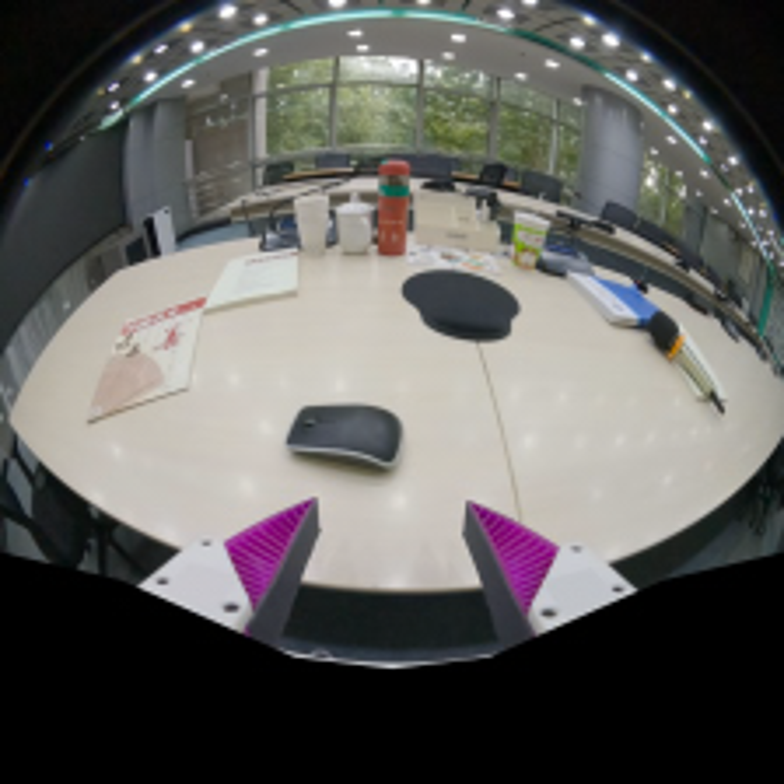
If the camera moved only as far as the black computer mouse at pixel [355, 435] is away, would it still fall short of the white cup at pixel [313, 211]? -> yes
Which of the white cup or the black computer mouse could the wrist camera touch with a longer straight move? -> the white cup
